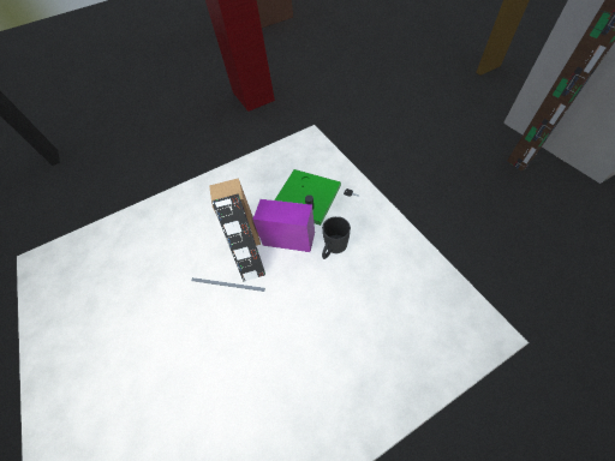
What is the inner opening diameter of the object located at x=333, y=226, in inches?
2.6
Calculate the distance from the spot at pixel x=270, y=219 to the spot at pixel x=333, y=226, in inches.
7.1
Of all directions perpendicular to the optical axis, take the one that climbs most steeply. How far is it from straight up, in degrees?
56
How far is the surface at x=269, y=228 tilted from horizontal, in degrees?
90
